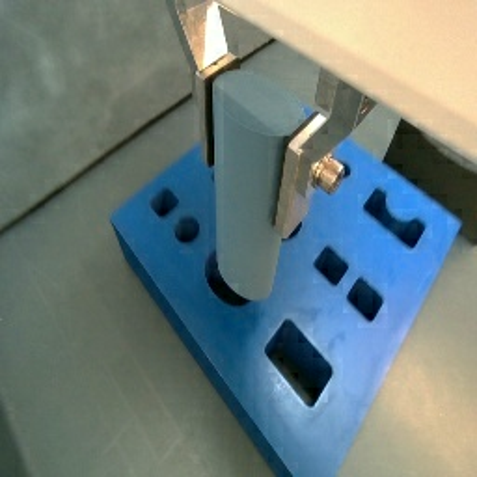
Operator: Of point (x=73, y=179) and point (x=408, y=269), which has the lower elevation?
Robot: point (x=73, y=179)
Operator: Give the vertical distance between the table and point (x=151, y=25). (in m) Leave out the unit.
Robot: 0.067
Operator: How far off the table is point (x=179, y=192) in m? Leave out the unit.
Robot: 0.049
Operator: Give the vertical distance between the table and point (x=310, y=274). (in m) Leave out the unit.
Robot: 0.049
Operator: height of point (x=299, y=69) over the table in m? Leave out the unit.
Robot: 0.000
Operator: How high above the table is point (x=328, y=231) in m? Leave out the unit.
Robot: 0.049
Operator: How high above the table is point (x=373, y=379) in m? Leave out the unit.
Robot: 0.049
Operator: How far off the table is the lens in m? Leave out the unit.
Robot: 0.252
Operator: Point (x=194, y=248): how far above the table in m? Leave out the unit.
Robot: 0.048
